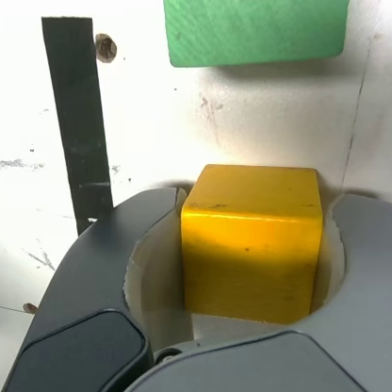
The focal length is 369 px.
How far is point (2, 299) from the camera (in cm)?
21.4
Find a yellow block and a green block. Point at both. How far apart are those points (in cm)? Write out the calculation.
Yellow block: pixel (252, 255), depth ≈ 10.9 cm
Green block: pixel (255, 30), depth ≈ 8.1 cm
Difference in the image plane ≈ 5.2 cm
Depth difference = 10.9 − 8.1 = 2.8 cm
Distance = √(difference in the image plane² + depth difference²) = √(5.2² + 2.8²) = 5.9 cm
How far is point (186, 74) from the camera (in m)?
0.128
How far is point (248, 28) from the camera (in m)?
0.081
